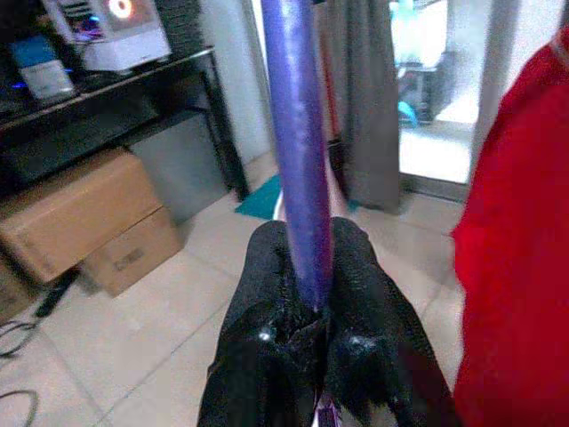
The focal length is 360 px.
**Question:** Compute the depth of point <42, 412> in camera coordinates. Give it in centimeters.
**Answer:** 94.5 centimeters

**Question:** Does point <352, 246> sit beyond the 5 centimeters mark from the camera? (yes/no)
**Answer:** yes

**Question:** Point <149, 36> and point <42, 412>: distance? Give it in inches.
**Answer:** 44.3 inches

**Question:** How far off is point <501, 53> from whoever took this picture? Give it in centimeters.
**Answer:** 95.8 centimeters

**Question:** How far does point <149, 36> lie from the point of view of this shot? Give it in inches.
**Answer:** 44.4 inches

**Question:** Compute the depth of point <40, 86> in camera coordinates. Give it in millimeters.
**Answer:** 1070 millimeters

